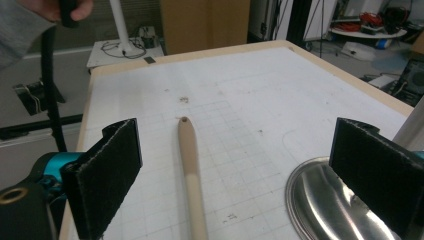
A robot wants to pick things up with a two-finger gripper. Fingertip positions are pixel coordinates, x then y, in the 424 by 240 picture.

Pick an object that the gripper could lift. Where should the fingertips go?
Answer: [[173, 164], [207, 158]]

